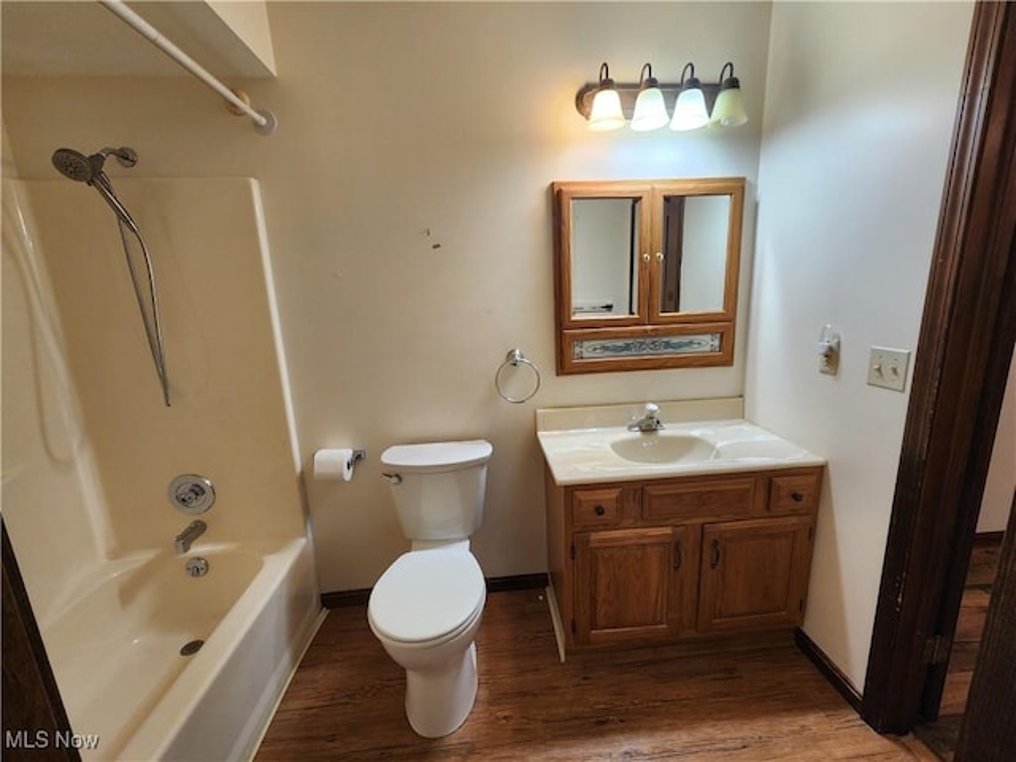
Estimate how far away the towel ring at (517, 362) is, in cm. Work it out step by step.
Edge pixels: (517, 348), (517, 405)
True span ~ 24.5 cm
Span in the image = 405 - 348 = 57 px
Focal length ~ 440 px
Depth = focal length * true span / span in the image = 440 * 24.5 / 57 = 189.1 cm
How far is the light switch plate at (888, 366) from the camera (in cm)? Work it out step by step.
Edge pixels: (891, 347), (885, 389)
True span ~ 11.9 cm
Span in the image = sqrt((891 - 885)**2 + (389 - 347)**2) = 42 px
Depth = focal length * true span / span in the image = 440 * 11.9 / 42 = 124.7 cm
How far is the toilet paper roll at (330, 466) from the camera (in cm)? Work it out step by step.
Edge pixels: (312, 467), (353, 467)
True span ~ 16.5 cm
Span in the image = 353 - 312 = 41 px
Depth = focal length * true span / span in the image = 440 * 16.5 / 41 = 177.1 cm
